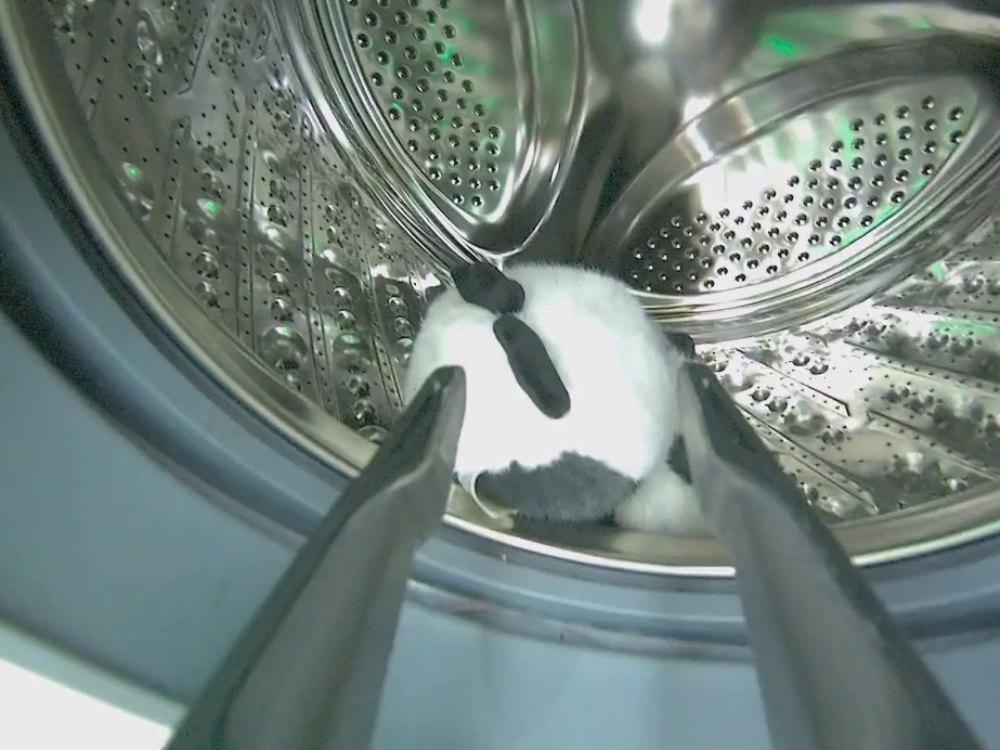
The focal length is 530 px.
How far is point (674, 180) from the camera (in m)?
0.43
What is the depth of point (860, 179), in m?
0.41
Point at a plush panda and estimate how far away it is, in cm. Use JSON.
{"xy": [568, 454], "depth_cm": 22.5}
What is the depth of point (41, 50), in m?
0.12
